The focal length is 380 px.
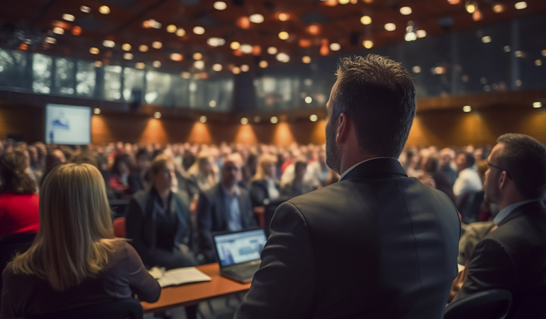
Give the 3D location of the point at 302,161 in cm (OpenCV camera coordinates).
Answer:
(44, 3, 573)

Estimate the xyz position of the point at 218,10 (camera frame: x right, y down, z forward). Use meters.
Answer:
(-1.59, -4.39, 11.10)

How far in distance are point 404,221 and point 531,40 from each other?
13.2 metres

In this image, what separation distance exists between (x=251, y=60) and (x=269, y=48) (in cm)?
238

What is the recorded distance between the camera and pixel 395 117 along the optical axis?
3.30 feet

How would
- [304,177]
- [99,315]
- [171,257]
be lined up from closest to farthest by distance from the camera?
[99,315] → [171,257] → [304,177]

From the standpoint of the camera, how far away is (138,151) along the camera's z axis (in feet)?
22.8

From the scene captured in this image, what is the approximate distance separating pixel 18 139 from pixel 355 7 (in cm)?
1297

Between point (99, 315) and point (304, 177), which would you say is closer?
point (99, 315)

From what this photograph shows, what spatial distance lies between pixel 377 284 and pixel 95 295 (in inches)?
52.9

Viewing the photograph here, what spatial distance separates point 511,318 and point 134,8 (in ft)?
39.2

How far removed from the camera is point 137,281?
1863mm

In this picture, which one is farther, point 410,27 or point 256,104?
point 256,104

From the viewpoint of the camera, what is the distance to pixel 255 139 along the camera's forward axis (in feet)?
67.4

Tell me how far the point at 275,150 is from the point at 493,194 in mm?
9347

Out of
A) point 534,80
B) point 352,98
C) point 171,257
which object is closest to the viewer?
point 352,98

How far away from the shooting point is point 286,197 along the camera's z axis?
207 inches

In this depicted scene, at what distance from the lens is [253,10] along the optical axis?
1106 cm

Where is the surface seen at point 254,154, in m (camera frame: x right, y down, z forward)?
(-0.35, -0.10, 7.47)

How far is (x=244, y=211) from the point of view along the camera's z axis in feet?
14.8

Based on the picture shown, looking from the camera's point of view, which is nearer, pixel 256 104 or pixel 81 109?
pixel 81 109

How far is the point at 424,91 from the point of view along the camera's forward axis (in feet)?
44.6

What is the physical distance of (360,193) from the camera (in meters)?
0.93
